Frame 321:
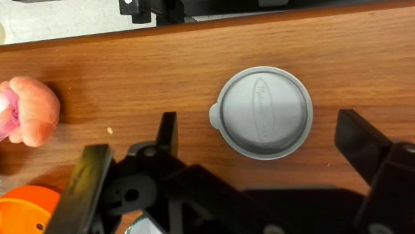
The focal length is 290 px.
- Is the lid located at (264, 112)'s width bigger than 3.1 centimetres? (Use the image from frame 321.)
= yes
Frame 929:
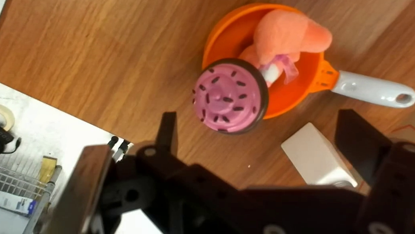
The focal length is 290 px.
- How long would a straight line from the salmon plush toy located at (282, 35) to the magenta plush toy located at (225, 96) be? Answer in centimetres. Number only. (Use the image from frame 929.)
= 5.2
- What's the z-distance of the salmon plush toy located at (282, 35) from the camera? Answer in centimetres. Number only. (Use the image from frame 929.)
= 18.1
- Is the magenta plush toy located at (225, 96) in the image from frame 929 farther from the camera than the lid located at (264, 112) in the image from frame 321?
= no
